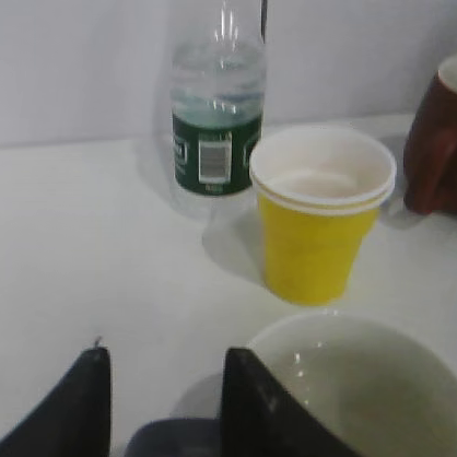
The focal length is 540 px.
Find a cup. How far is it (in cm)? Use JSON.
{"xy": [323, 179], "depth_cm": 30.7}
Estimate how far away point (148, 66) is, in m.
0.436
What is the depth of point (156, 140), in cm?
46.6
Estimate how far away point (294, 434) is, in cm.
8.2
